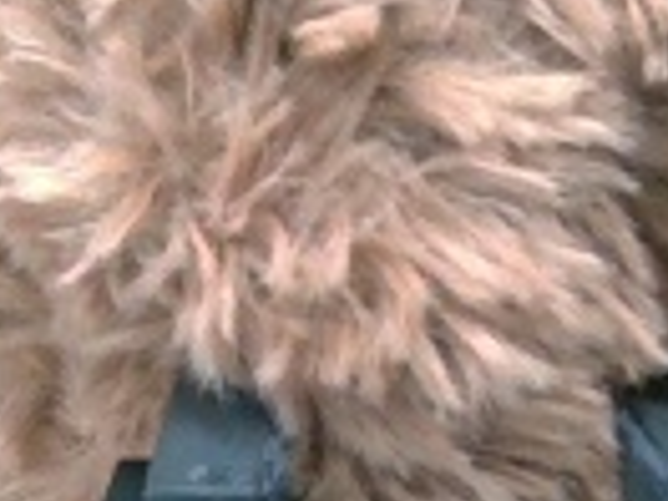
Question: Tell me the distance between the camera and the spot at [123, 275]. Report lengths in millimeters. Tell me briefly.
Answer: Close to 81 mm.

Question: Tell me the distance between the camera and the bear near [397, 189]. Report lengths in millimeters. Tell me briefly.
Answer: Close to 76 mm.

Question: Tell me the distance between the camera and the spot at [655, 169]. Report lengths in millimeters. Tell me briefly.
Answer: Close to 78 mm.

Question: Tell me the distance between the camera and the spot at [442, 93]. Report lengths in millimeters. Tell me briefly.
Answer: Close to 75 mm.

Question: Tell me the distance between the camera and the spot at [164, 78]. Report lengths in millimeters. Tell me briefly.
Answer: Close to 77 mm.

Question: Tell me the distance between the camera and the spot at [290, 88]. Report lengths in millimeters. Tell me briefly.
Answer: Close to 76 mm.

Question: Tell me the distance between the camera and the spot at [645, 129]. Report lengths in millimeters. Tell me briefly.
Answer: 76 mm, roughly.

